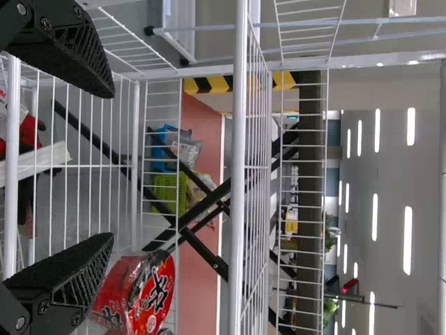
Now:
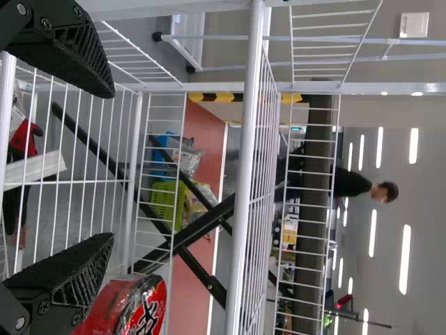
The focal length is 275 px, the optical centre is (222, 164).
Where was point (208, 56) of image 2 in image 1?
[201, 47]
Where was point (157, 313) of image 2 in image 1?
[167, 287]
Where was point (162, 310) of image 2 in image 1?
[171, 285]
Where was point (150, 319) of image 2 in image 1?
[161, 292]
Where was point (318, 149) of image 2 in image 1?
[310, 123]
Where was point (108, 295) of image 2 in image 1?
[120, 268]
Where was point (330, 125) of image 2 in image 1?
[320, 99]
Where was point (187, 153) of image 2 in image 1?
[185, 144]
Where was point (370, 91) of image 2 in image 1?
[356, 63]
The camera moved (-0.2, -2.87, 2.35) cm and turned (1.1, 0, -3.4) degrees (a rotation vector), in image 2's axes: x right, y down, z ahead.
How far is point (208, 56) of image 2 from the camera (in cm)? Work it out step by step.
Same point in image 1: (201, 47)
Lens distortion: small
With the camera's turn undone = (201, 47) rotated by (-1.1, 0, 3.4) degrees = (208, 52)
Shift in y = 52 - 56 = -4 px, too small to triangulate
Estimated depth ≈ 156.5 cm
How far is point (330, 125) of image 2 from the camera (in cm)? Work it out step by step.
Same point in image 1: (320, 99)
Lens distortion: small
With the camera's turn undone = (320, 99) rotated by (-1.1, 0, 3.4) degrees = (323, 110)
Shift in y = 110 - 125 = -15 px
Pixels from centre = 110 - 164 = -54 px
Depth = (focal length * move down - pixels from centre * move ahead) / shift = (275 * (-2.87) - (-54) * 2.35) / (-15) = (-789.25 - (-126.9)) / (-15) = -662.35 / (-15) = 44.2 cm
